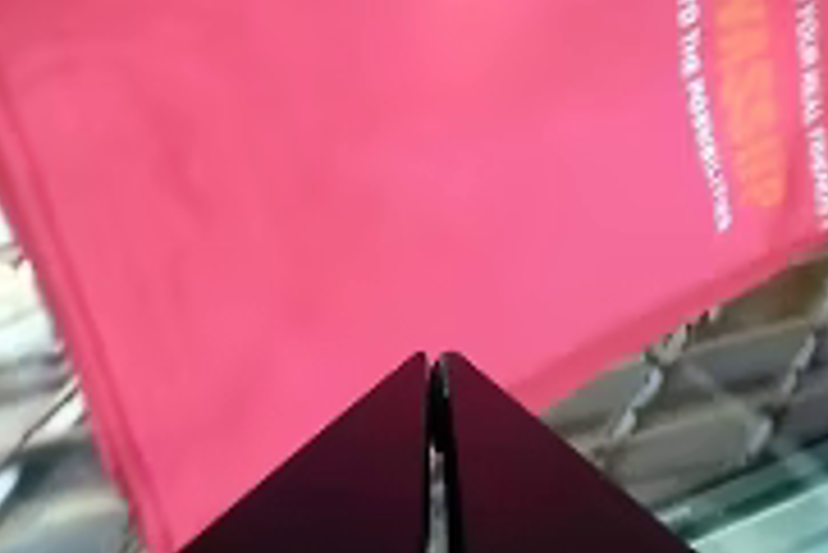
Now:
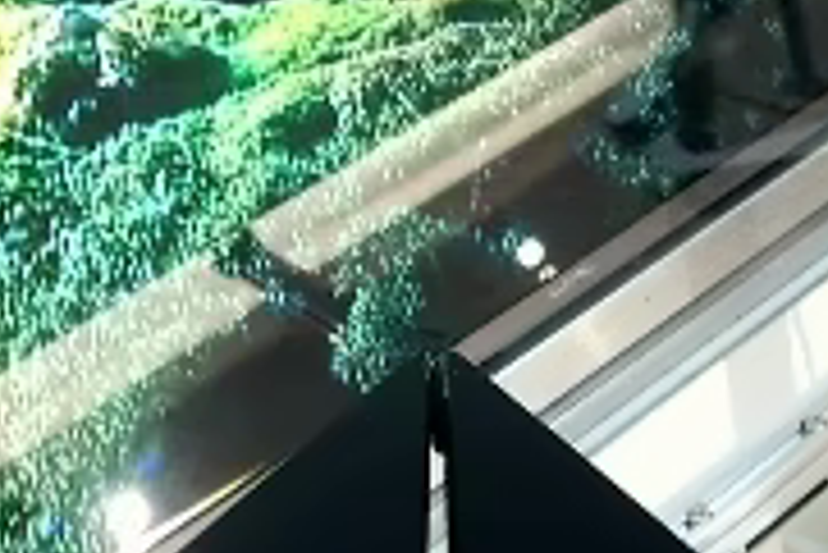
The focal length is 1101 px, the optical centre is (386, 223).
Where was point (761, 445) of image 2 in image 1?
out of view
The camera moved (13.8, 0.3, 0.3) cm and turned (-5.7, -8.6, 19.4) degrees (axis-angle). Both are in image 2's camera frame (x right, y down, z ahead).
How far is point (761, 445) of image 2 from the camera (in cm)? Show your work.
Same point in image 1: out of view, so can't triangulate
Depth by eye: about 47.6 cm
